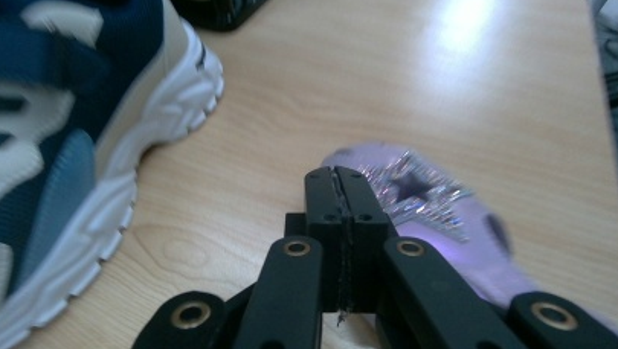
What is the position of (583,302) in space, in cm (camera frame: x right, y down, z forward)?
(12.4, 5.8, 15.0)

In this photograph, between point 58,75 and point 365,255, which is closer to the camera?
point 365,255

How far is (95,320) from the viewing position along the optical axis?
144 millimetres

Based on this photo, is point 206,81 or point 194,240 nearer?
point 194,240

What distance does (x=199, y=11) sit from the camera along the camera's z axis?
284 mm

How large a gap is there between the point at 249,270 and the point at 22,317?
9.2 cm

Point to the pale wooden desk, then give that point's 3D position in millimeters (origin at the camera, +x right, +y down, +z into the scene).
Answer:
(470, 76), at (120, -73, 247)

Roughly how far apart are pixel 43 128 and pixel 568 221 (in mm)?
250

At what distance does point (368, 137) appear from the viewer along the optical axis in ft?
0.690

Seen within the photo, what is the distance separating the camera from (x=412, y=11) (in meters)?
0.306

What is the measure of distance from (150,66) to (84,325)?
12.6cm

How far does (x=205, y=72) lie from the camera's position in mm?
212

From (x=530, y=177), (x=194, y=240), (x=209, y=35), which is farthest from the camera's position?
(x=209, y=35)

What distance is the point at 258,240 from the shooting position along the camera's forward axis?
0.551ft

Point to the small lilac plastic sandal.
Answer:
(453, 214)

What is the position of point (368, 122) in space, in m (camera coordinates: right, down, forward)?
(0.039, -0.034, 0.218)

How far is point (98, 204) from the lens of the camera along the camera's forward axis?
15.5 cm

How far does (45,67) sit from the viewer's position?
0.383ft
